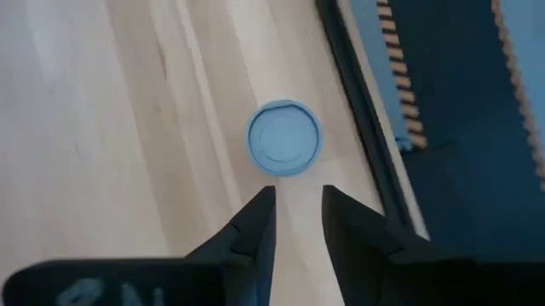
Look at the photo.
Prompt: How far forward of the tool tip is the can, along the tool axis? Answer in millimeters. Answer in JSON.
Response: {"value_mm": 124}

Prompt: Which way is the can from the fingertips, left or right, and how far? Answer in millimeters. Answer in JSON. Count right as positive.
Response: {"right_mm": -3}

